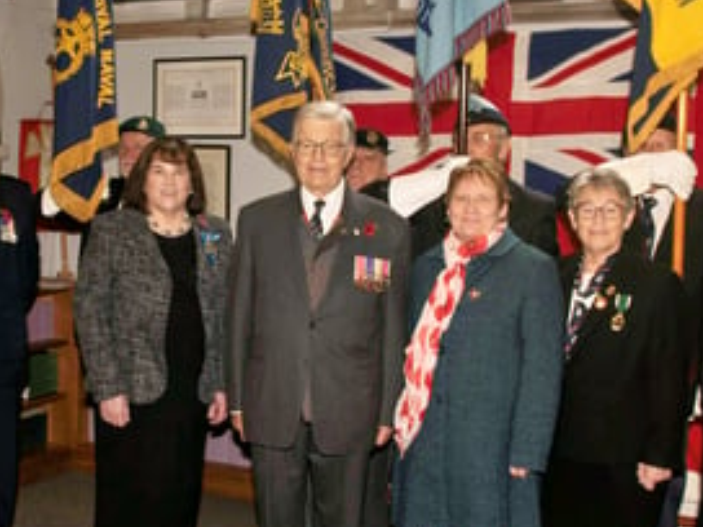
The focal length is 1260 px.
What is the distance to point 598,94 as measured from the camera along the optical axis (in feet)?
16.7

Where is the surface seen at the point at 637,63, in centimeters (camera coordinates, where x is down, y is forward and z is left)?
(-59, 385, -84)

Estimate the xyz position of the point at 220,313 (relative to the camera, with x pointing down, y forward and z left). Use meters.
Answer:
(0.14, 3.55, 0.37)

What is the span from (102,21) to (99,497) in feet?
5.75

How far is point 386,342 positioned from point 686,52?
1.26 meters

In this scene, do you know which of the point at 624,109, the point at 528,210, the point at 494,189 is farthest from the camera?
the point at 624,109

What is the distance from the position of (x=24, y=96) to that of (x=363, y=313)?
10.9ft

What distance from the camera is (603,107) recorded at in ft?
16.7

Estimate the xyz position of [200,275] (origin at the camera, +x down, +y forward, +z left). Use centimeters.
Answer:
(3, 353, 43)

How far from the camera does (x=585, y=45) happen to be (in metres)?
5.11

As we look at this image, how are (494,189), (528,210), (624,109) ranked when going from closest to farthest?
(494,189) < (528,210) < (624,109)

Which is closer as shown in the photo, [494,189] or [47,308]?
[494,189]

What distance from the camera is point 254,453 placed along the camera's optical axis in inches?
130

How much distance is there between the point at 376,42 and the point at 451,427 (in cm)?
267

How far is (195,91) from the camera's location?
19.2 feet

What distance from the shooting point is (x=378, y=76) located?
5.49 m

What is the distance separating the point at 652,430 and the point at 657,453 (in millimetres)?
57

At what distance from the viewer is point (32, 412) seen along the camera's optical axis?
18.4 feet

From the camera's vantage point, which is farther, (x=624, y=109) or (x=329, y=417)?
(x=624, y=109)

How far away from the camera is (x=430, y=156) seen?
5.39 m

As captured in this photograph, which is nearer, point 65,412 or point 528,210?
point 528,210

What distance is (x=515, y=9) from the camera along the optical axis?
206 inches

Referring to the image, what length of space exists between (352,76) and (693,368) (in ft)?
8.09
